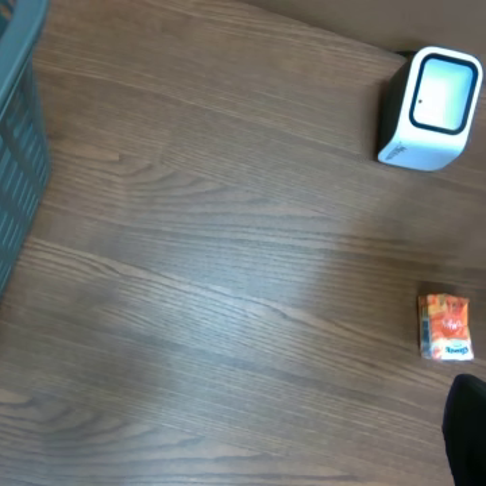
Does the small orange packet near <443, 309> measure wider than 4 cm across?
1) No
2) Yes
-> 2
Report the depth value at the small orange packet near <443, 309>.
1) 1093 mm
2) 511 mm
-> 2
